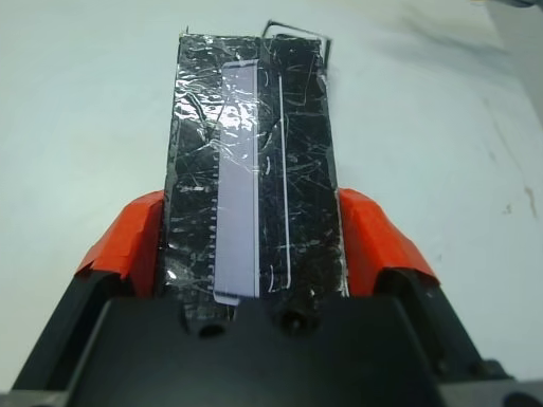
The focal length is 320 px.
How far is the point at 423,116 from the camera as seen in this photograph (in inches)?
10.36

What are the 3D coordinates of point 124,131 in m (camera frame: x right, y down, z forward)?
(-0.084, -0.041, 0.182)

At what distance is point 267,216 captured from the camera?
108 millimetres

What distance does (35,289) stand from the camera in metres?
0.120

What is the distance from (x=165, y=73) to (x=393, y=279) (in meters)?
0.206

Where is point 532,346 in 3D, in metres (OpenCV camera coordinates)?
(0.131, 0.071, 0.159)

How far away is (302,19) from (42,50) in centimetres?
22.4

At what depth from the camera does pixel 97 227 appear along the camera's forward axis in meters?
0.142

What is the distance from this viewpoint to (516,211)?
0.720ft

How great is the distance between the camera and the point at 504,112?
29.9 centimetres

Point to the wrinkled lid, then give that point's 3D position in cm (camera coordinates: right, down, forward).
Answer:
[252, 164], at (-0.7, -1.4, 11.7)

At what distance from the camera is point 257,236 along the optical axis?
0.105m

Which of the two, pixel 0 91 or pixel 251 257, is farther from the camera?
pixel 0 91

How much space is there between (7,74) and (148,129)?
0.307 feet

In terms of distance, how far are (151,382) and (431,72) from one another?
1.140ft

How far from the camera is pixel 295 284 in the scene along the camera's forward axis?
99 mm
